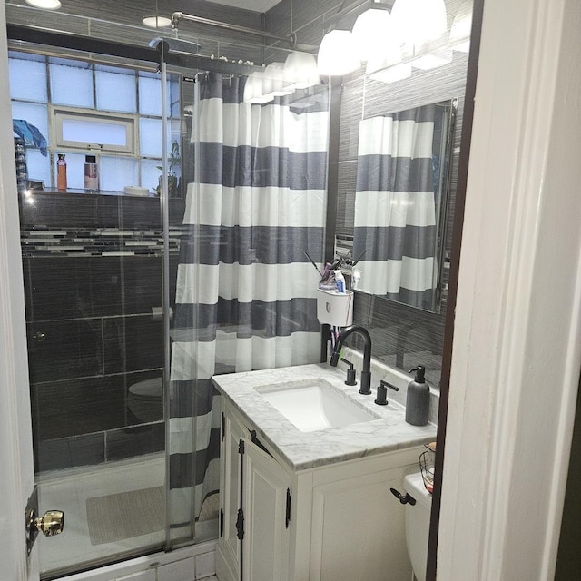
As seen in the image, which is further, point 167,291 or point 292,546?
point 167,291

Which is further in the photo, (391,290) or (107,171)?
(107,171)

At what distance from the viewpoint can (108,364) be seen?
2842mm

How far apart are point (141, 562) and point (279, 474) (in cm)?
105

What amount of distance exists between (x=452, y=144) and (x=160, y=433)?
2.11 meters

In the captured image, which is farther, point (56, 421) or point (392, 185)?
point (56, 421)

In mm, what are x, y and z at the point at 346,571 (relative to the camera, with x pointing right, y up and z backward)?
(171, -860, -1568)

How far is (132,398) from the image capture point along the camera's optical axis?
2.90 meters

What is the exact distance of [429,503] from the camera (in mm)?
1344

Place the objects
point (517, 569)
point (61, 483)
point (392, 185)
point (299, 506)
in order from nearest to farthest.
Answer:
point (517, 569) → point (299, 506) → point (392, 185) → point (61, 483)

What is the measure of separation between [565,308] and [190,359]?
173 cm

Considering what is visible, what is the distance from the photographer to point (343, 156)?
2189 millimetres

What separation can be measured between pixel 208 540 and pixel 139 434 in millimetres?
832

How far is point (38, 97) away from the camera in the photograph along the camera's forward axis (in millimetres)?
2518

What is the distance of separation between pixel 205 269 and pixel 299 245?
0.43 m

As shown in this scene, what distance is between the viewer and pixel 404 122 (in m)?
1.79

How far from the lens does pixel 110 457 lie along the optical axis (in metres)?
2.83

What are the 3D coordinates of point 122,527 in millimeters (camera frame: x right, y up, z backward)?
(-780, -1100, -2373)

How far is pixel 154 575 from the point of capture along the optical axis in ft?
7.16

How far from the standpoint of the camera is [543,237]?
587mm

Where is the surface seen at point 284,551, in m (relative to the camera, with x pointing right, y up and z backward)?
(-0.02, -0.80, -1.56)

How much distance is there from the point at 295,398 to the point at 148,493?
1.08 m

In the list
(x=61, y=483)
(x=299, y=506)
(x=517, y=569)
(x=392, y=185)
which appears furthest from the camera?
(x=61, y=483)
